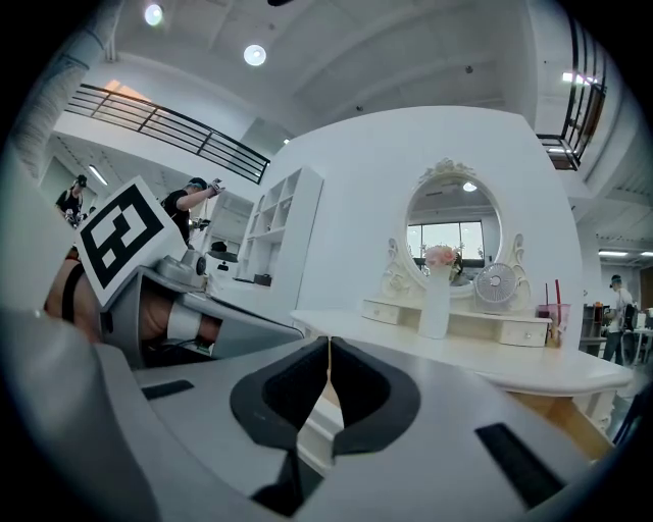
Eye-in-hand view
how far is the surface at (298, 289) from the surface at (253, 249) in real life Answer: They're about 0.76 metres apart.
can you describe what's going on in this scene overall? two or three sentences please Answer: it's a fisheye view from a gripper inside a bright, white, high-ceilinged room, facing a vanity-style table with an ornate mirror, some flowers and a small fan on it. on the left someone in dark clothes and a cap is partly hidden behind equipment, and a few other people are in the background. there are black railings up on the upper level.
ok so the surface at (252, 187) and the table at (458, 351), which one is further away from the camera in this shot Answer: The farther one is the surface at (252, 187).
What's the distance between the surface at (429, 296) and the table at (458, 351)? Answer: Estimated: 0.20 metres.
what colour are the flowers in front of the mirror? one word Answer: pink
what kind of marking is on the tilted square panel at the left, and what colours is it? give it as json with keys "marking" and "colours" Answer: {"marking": "blocky square fiducial-style marker", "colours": ["black", "white"]}
